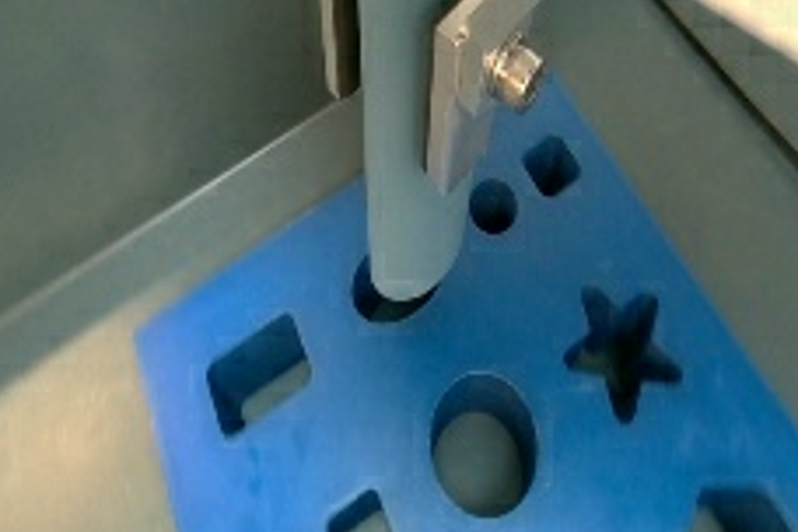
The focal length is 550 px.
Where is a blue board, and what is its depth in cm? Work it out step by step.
Location: (628, 407)
Edge pixels: (145, 376), (757, 376)
Apparent size = 757 − 145 = 612 px
Real size ≈ 26.1 cm
Distance = focal length × real size ÷ apparent size = 550 × 26.1 ÷ 612 = 23.5 cm
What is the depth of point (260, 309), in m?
0.254
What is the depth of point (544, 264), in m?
0.246
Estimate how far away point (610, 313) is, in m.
0.242
